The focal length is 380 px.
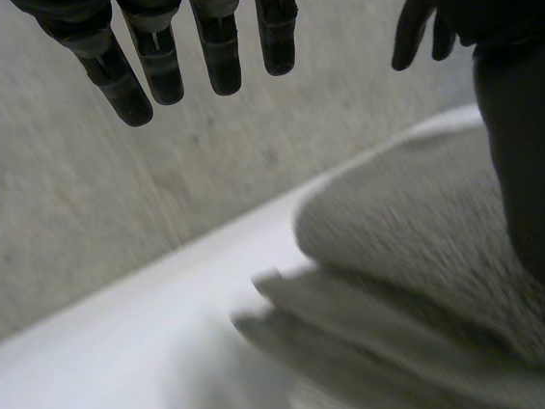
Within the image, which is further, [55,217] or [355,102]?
[355,102]

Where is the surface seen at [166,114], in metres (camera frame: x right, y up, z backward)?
(-0.166, 0.142, -0.607)

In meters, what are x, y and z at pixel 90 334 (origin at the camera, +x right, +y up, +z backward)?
(-0.195, -0.139, -0.406)

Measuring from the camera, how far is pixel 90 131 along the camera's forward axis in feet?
1.845

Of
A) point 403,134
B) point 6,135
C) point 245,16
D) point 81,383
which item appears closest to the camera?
point 81,383

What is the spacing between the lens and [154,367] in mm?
292

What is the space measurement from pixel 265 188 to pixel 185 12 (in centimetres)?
31.4

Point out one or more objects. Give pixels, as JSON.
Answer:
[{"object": "towel", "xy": [430, 243]}]

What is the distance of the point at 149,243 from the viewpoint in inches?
23.52

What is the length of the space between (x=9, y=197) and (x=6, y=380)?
24.9cm

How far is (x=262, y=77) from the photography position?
0.676 m

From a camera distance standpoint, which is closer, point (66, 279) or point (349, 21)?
point (66, 279)

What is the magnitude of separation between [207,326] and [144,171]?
34.3 centimetres

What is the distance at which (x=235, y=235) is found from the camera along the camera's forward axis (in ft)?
1.812

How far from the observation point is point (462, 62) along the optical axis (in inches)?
35.07

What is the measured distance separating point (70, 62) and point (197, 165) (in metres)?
0.227

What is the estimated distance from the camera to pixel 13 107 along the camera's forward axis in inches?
20.61

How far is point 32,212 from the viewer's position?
0.532 metres
